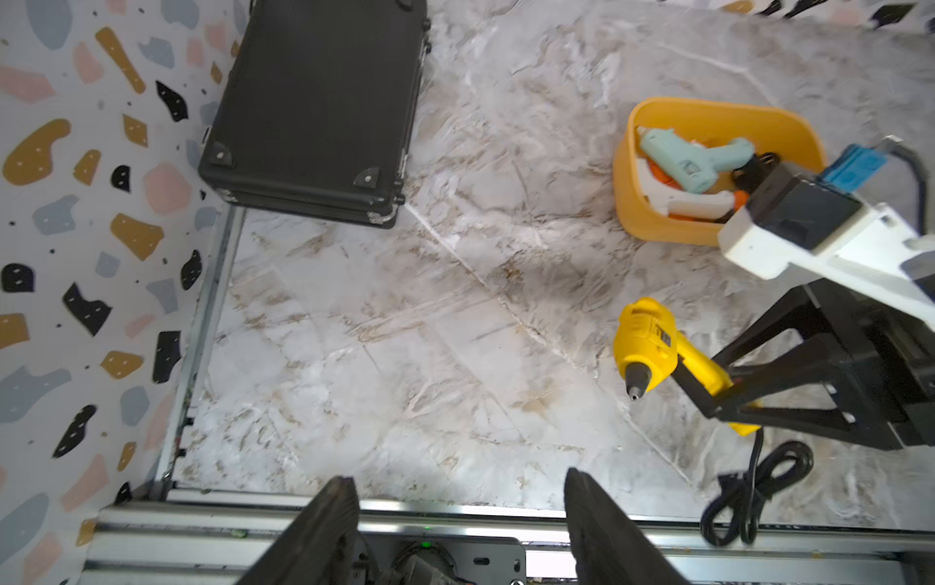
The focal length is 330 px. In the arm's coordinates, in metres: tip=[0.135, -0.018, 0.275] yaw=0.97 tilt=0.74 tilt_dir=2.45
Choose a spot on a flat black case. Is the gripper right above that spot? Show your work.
Flat black case: pixel (313, 101)
Going straight down, the gripper lands at: (441, 425)
Gap right in the image ≈ -0.151 m
Gap up in the image ≈ 0.327 m
Image right, in the arm's axes = (cos(yaw), sin(yaw)) = (cos(0.97), sin(0.97)) = (0.565, 0.825)
Image up, in the arm's axes = (-sin(yaw), cos(yaw)) = (-0.825, 0.565)
Move = gap right × image right + gap up × image up = -0.151 × (0.565, 0.825) + 0.327 × (-0.825, 0.565) = (-0.355, 0.060) m
Goal = tip + move = (0.135, -0.018) + (-0.355, 0.060) = (-0.220, 0.042) m
Distance to move = √((-0.355)² + 0.060²) = 0.360 m
Lined up (within 0.02 m)? 0.360 ≥ 0.02, so no
